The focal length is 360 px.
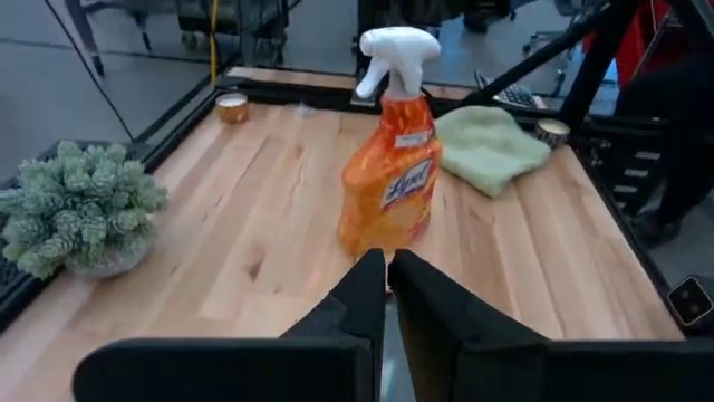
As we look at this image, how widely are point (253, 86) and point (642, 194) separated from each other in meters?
0.911

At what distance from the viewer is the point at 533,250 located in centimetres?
49.6

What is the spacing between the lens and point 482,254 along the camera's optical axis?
1.602 feet

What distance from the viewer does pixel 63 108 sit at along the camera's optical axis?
7.652ft

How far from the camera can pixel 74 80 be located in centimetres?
263.8

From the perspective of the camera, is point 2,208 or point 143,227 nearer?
point 2,208

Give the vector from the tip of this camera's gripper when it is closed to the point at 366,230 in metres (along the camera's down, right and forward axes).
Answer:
(0.012, -0.002, 0.337)

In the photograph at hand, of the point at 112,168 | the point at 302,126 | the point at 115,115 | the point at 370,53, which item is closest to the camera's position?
the point at 370,53

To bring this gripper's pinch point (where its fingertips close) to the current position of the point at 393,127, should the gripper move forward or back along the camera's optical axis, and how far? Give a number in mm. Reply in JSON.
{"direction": "forward", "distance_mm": 272}

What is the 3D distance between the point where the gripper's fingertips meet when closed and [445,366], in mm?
47

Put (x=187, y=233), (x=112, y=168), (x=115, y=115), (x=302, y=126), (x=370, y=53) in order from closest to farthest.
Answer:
(x=370, y=53), (x=112, y=168), (x=187, y=233), (x=302, y=126), (x=115, y=115)

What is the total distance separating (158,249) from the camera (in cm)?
46.7

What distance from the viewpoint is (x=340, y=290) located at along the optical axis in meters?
0.076

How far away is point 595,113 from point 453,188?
42.7cm

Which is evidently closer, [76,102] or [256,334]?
[256,334]

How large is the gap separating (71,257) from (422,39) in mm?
398

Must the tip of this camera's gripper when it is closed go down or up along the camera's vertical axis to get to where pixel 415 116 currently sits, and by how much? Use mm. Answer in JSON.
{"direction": "up", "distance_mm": 111}

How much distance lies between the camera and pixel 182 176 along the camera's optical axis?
58.3 cm

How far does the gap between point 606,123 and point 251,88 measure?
76.7 centimetres

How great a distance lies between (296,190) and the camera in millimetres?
572

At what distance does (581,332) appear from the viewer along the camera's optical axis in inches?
15.94

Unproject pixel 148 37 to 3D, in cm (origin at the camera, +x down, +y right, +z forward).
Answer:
(-147.2, -185.5, 314.4)

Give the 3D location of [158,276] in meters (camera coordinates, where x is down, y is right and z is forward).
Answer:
(0.086, -0.243, 0.435)

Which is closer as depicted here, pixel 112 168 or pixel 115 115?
pixel 112 168

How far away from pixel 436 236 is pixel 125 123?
244.9cm

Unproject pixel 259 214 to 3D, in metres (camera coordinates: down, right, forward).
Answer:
(0.014, -0.146, 0.525)

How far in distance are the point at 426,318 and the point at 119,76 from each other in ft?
11.376
